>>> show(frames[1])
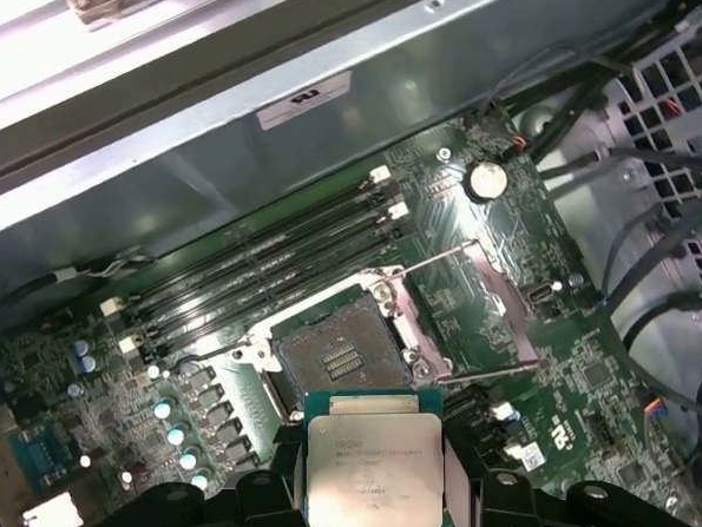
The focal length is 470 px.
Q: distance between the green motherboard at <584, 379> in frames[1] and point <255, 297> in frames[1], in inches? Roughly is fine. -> 7 inches
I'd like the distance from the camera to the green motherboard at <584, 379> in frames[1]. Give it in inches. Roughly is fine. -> 10 inches
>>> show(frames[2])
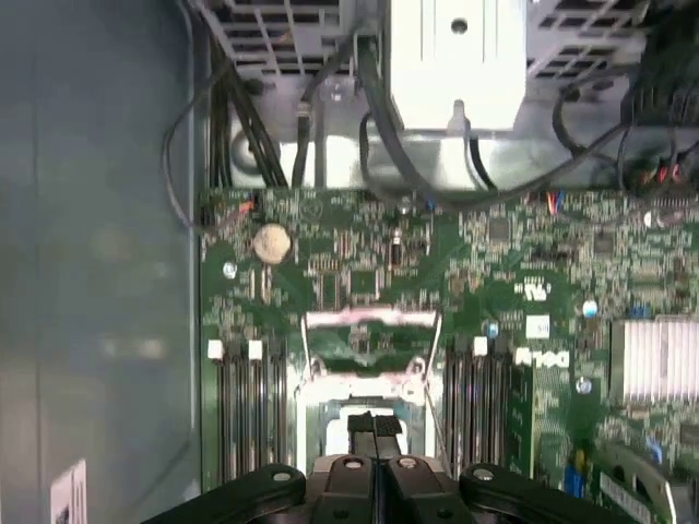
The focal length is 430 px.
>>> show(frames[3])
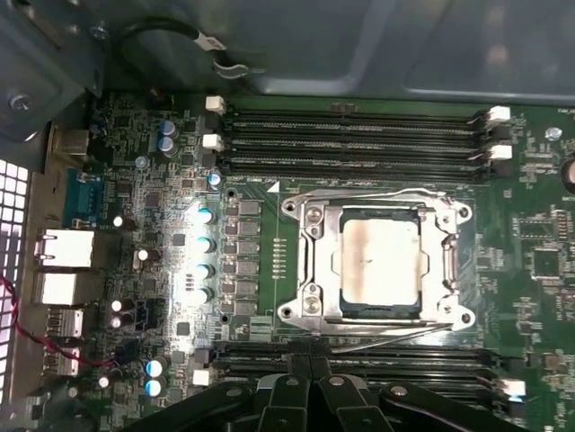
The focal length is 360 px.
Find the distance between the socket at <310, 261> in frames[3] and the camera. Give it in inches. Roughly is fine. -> 7 inches
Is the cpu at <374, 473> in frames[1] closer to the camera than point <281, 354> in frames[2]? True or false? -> true
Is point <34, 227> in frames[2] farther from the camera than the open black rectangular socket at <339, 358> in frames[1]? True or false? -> false
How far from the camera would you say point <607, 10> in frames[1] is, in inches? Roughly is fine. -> 8 inches
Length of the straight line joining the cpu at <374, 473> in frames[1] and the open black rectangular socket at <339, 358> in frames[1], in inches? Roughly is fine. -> 4 inches
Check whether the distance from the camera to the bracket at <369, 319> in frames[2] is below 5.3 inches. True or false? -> false
